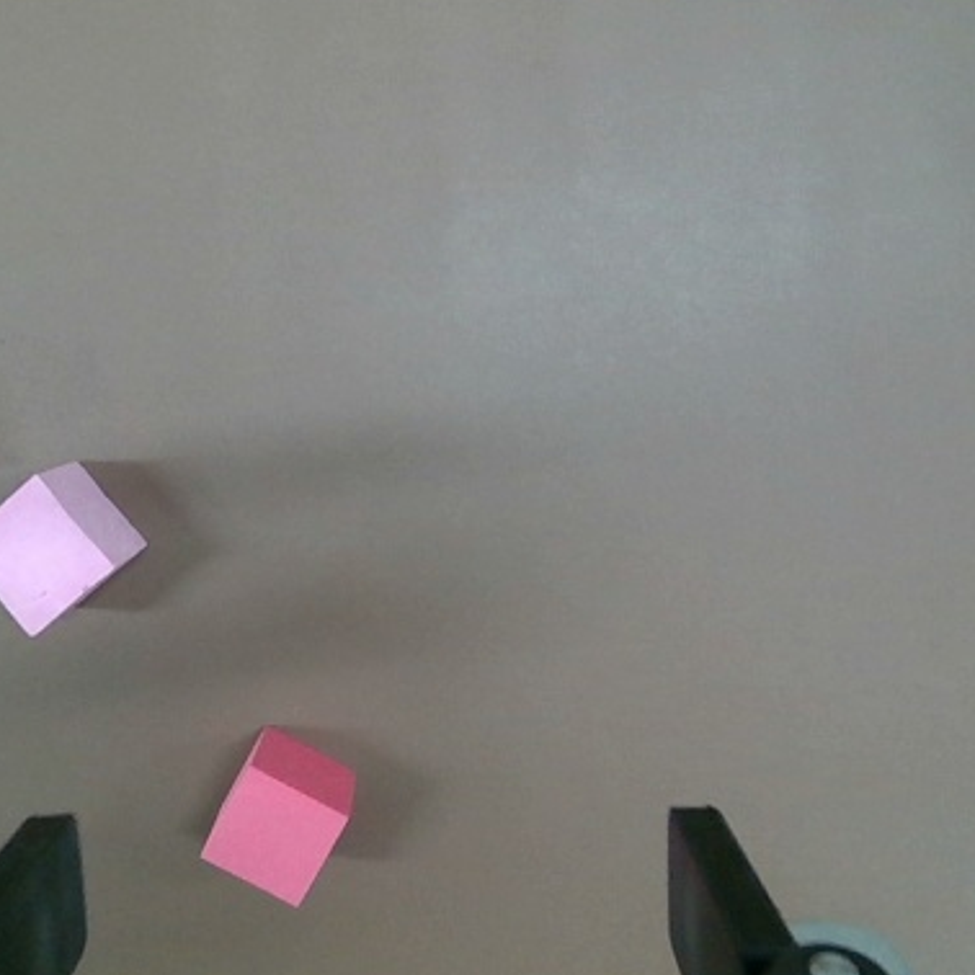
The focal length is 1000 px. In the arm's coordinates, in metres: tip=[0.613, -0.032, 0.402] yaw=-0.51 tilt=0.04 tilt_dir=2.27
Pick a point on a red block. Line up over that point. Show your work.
Red block: at (277, 818)
Where the gripper would land: (446, 493)
Error right in the picture ~ -0.090 m
Error up in the picture ~ -0.166 m
Picture right, in the arm's axes = (cos(yaw), sin(yaw)) = (cos(-0.51), sin(-0.51)) = (0.873, -0.488)
Picture up, in the arm's axes = (-sin(yaw), cos(yaw)) = (0.488, 0.873)
Move = error right * picture right + error up * picture up = -0.090 * (0.873, -0.488) + (-0.166) * (0.488, 0.873) = (-0.160, -0.101) m
Goal = tip + move = (0.613, -0.032) + (-0.160, -0.101) = (0.453, -0.133) m
Length of the move = sqrt((-0.160)**2 + (-0.101)**2) = 0.189 m
Lined up already (within 0.02 m)? 0.189 >= 0.02, so no
